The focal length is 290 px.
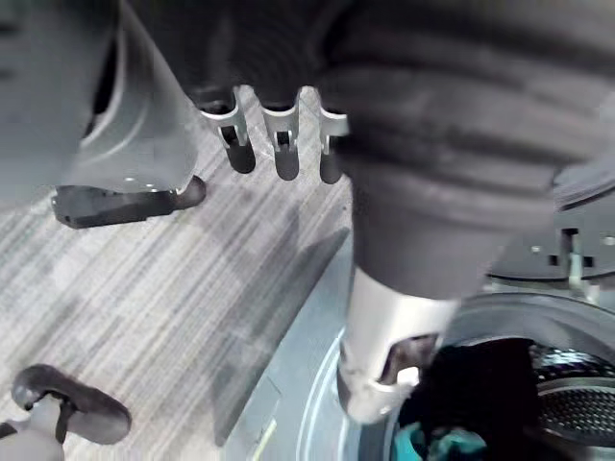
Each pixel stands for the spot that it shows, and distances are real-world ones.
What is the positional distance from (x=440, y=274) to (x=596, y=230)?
9.35 inches

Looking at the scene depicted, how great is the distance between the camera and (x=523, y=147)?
0.149ft

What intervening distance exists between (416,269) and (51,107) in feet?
0.370

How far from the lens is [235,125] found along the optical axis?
149mm

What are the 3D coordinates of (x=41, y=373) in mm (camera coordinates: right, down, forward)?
(-416, 204, 436)

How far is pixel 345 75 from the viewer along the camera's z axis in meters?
0.051

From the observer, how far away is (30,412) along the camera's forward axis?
16.72 inches

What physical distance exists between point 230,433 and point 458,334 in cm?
47.1

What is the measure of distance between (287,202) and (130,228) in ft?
0.935

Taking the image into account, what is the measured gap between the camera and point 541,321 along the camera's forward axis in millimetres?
264

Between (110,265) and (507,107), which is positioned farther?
(110,265)

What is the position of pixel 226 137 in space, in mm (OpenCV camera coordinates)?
(-49, -56, 160)

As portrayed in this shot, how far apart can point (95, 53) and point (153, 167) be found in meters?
0.102

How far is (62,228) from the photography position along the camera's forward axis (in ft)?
1.501

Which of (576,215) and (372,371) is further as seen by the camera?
(576,215)

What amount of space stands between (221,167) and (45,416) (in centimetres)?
45.7

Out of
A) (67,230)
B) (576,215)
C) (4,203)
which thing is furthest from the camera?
(67,230)

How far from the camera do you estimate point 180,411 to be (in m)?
0.516

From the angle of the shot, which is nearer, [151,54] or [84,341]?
[151,54]

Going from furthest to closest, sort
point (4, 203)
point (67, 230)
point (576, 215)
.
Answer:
point (67, 230) → point (576, 215) → point (4, 203)

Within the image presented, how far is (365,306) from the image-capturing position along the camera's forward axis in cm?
10.4

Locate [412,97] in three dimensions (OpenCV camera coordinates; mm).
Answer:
(15, -22, 46)

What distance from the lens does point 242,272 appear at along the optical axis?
0.561 m
